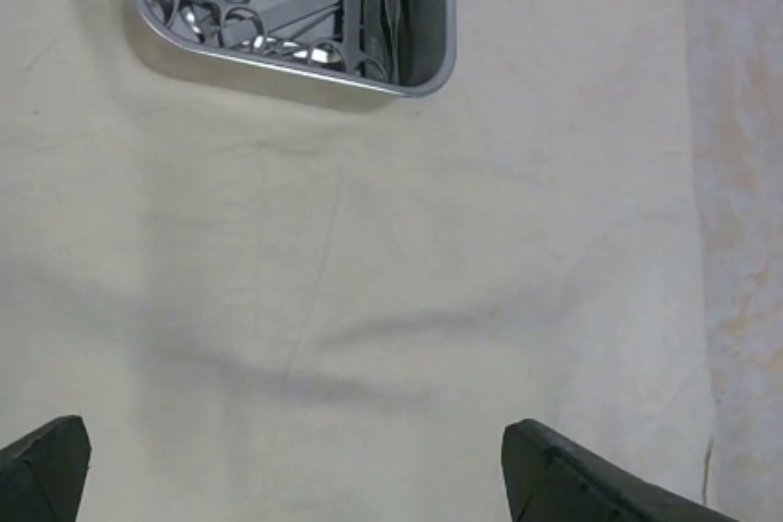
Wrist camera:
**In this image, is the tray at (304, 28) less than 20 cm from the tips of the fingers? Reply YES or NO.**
NO

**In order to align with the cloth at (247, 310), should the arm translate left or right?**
From what I can see, left.

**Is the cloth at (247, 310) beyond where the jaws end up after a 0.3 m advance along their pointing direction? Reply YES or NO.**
NO

